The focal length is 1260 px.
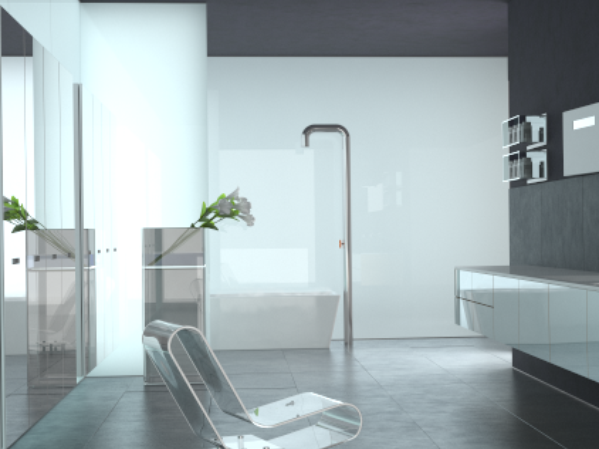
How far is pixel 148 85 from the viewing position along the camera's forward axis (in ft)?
42.2

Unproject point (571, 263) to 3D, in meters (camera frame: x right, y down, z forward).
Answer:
(2.30, 0.33, 10.54)

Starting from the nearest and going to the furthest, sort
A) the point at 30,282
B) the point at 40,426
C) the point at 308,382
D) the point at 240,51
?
the point at 30,282 → the point at 40,426 → the point at 308,382 → the point at 240,51

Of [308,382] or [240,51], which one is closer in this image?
[308,382]

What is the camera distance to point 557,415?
31.3ft

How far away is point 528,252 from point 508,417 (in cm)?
292

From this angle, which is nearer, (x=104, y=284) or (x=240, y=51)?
(x=104, y=284)

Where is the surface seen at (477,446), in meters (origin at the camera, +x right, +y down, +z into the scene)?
(1.17, 1.46, 8.22)

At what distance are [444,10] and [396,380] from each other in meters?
4.07

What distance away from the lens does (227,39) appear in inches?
603

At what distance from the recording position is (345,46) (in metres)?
15.9

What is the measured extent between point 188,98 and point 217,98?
3.87m

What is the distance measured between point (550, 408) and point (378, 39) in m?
6.68

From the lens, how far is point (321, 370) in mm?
13075

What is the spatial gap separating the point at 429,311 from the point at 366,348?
5.64 ft

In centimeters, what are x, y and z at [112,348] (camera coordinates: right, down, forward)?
(-171, 114, 1168)

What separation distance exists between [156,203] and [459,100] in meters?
5.58

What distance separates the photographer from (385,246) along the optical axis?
16.8m

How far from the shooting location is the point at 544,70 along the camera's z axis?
37.7ft

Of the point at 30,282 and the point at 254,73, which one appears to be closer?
the point at 30,282

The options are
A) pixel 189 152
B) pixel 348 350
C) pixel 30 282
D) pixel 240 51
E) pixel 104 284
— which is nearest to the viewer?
pixel 30 282

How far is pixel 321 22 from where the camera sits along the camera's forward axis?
1412 cm

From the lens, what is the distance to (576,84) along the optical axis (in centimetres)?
1038
